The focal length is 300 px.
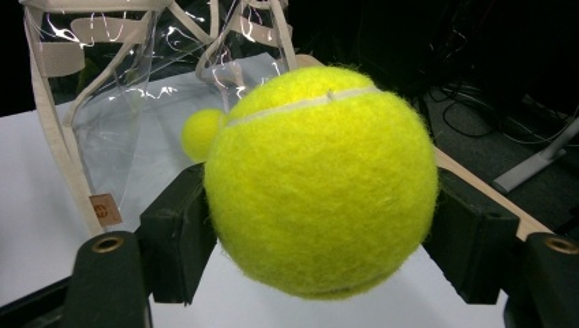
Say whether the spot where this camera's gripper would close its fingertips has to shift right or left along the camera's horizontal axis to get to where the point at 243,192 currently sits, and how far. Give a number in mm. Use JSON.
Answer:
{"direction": "left", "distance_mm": 19}

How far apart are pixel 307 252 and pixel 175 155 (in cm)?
33.6

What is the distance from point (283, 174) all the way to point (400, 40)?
5.274 feet

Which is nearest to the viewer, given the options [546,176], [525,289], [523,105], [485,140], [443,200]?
[525,289]

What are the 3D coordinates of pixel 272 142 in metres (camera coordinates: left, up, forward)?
(0.004, 0.005, 0.065)

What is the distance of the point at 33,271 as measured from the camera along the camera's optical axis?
261mm

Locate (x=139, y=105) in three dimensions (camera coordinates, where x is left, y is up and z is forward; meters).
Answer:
(0.211, 0.081, 0.418)

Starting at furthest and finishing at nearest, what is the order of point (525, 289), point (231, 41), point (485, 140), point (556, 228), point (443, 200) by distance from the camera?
point (485, 140) → point (556, 228) → point (231, 41) → point (443, 200) → point (525, 289)

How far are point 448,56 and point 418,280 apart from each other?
1.792 m

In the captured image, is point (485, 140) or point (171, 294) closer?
point (171, 294)

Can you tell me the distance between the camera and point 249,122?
7.1cm

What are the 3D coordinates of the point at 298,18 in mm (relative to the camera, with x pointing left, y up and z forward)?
(-44, 684, 1395)

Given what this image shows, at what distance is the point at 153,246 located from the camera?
0.224 ft

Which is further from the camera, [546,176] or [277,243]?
[546,176]

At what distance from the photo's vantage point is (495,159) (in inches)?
53.39

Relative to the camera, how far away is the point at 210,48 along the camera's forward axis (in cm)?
41.7

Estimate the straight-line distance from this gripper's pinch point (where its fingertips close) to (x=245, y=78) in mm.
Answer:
377

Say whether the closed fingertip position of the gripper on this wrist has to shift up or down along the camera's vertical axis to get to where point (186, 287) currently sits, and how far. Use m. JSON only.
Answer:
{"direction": "down", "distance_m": 0.023}

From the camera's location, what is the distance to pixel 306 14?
1.378 m

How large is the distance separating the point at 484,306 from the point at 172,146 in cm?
37.4

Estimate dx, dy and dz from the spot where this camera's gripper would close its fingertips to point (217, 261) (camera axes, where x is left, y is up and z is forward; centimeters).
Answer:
(7.6, -8.6, 16.7)

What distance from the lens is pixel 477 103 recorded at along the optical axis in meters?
1.624

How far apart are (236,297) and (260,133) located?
23.1 cm

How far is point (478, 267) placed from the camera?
0.070 metres

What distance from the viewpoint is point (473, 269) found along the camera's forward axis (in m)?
0.071

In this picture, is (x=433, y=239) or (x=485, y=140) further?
(x=485, y=140)

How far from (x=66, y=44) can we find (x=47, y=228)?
0.180 meters
